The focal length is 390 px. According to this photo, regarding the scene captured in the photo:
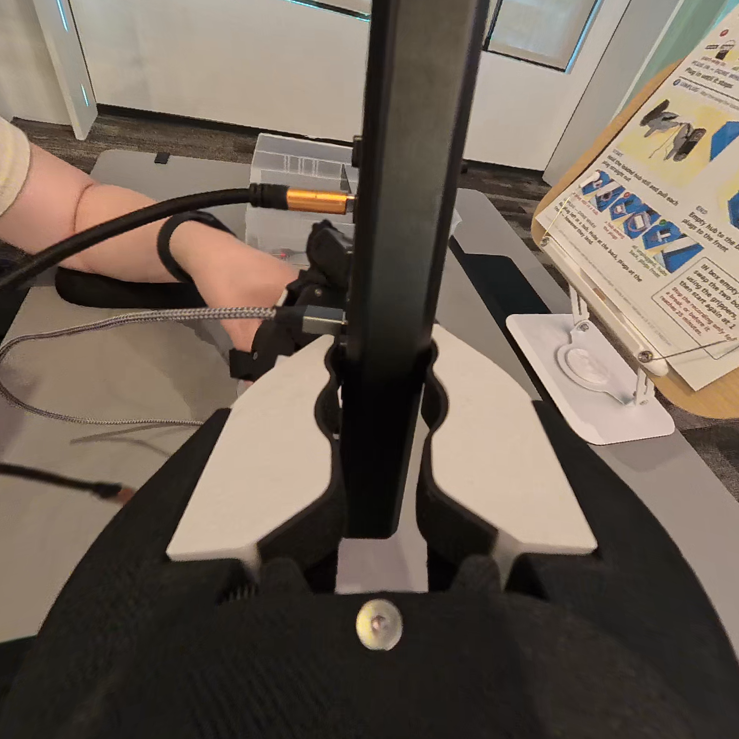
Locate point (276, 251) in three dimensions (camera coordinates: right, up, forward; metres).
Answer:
(-0.128, 0.167, 0.541)

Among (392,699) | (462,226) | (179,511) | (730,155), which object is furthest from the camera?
(462,226)

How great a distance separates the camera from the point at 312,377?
0.343 ft

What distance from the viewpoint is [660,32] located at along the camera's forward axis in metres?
2.311

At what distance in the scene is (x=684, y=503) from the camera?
1.380 feet

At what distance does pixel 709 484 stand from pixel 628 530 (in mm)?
532

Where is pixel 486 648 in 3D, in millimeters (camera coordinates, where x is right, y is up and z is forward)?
(15, -35, 49)

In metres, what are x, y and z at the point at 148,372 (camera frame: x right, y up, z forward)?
(-0.222, -0.002, 0.402)

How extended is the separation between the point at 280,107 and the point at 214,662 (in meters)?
3.143

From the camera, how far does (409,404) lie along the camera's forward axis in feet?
0.382

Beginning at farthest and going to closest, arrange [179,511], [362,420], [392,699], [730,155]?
1. [730,155]
2. [362,420]
3. [179,511]
4. [392,699]

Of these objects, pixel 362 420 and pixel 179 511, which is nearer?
pixel 179 511

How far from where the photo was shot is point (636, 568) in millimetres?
60

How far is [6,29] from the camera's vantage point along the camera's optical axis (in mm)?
1882

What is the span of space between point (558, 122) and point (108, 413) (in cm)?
380.6

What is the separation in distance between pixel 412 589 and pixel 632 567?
309 mm

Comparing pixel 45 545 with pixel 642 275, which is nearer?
pixel 45 545

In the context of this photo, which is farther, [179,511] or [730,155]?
[730,155]

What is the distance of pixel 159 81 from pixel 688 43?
347.7 centimetres

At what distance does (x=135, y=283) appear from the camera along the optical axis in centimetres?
43.9

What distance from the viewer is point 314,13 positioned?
2225 mm

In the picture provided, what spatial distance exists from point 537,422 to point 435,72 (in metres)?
0.079

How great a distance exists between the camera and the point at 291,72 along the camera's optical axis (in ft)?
7.933
